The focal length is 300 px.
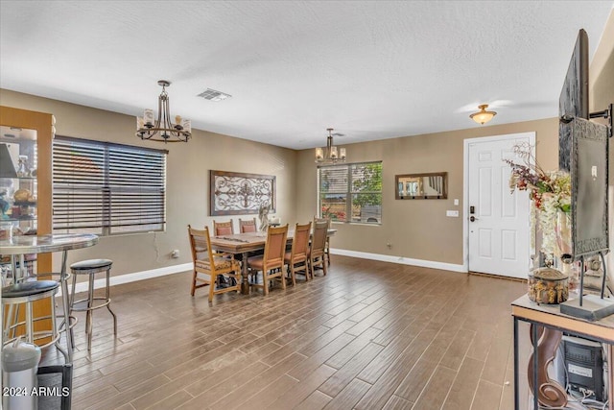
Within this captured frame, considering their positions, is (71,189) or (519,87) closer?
(519,87)

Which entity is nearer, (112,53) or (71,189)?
(112,53)

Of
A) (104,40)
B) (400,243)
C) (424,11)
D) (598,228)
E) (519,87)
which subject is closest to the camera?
(598,228)

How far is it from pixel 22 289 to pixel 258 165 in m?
5.11

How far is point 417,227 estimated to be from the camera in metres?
5.95

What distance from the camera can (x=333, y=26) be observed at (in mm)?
2268

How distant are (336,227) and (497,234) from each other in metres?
3.22

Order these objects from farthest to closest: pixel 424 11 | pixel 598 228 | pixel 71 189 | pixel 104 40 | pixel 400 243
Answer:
pixel 400 243 > pixel 71 189 > pixel 104 40 > pixel 424 11 > pixel 598 228

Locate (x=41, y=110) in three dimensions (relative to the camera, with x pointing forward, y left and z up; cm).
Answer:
(387, 338, 120)

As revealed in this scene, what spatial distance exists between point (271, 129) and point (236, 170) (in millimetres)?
1293

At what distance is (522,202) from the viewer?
4.87 metres

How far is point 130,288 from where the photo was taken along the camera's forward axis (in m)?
4.38

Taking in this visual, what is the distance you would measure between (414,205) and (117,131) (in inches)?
209

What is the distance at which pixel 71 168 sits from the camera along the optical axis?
4172mm

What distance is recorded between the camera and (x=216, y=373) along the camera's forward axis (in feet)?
7.44

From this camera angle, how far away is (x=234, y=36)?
2395 mm

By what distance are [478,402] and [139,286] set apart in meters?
4.37

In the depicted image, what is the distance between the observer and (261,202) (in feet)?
22.4

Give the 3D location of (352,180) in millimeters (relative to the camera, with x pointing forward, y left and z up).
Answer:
(6957, -1043, 571)

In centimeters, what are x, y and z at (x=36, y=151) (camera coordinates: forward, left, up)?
(262, 233, 46)

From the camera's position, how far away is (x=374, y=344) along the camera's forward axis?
2.73m

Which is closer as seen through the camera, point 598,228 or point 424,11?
point 598,228

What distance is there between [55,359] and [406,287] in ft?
13.2
